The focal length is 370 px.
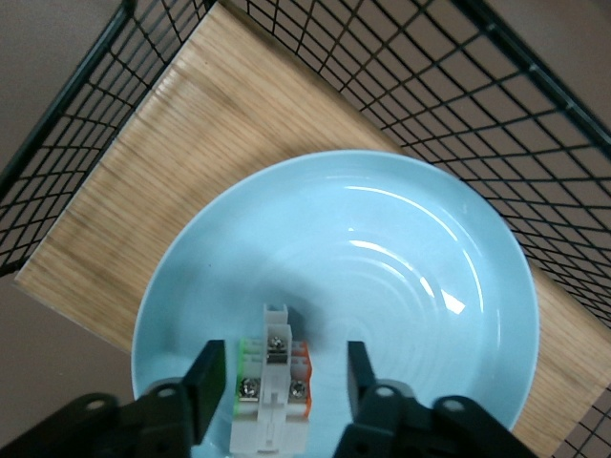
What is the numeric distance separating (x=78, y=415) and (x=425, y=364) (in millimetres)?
150

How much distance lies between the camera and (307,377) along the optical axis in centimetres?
14.6

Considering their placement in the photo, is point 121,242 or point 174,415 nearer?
point 174,415

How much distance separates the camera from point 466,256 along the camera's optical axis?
0.573ft

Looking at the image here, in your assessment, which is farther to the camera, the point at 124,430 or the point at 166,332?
the point at 166,332

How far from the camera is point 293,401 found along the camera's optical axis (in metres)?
0.142

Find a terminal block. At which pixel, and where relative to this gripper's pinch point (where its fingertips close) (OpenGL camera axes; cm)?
(274,383), offset (-0.3, 0.5, 2.4)

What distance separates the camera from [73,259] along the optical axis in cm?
15.7

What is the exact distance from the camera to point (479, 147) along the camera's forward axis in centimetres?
34.2

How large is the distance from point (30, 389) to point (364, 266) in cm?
33.1

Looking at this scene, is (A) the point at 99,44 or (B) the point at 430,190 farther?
(B) the point at 430,190

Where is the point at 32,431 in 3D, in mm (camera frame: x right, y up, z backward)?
(-71, -51, -95)

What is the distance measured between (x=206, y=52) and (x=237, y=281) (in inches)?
3.85

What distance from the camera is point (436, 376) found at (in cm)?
18.8

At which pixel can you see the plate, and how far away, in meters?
(401,278), 0.176 meters

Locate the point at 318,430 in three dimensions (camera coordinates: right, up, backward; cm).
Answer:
(0.5, -9.8, -18.3)

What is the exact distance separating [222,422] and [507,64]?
1.203 ft

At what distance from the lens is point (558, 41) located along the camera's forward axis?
0.339 metres

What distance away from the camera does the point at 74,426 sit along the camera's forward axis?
3.80 inches
